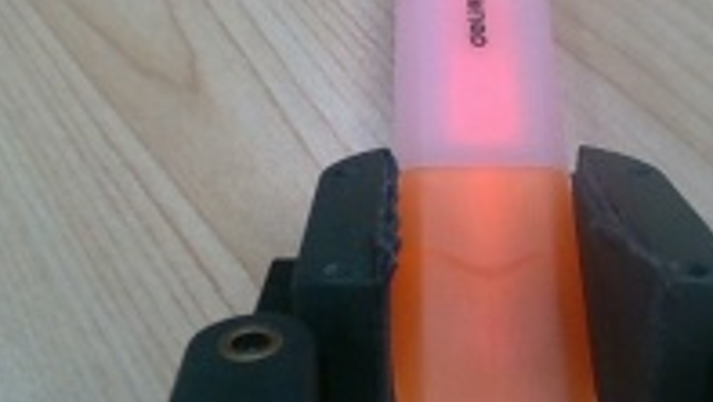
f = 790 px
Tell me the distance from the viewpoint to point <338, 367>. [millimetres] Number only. 76
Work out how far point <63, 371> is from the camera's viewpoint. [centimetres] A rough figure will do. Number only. 12
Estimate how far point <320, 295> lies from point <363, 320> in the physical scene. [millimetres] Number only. 5
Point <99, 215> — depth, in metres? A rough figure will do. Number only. 0.13
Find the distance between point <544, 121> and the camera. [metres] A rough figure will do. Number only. 0.10
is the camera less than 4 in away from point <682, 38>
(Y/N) N
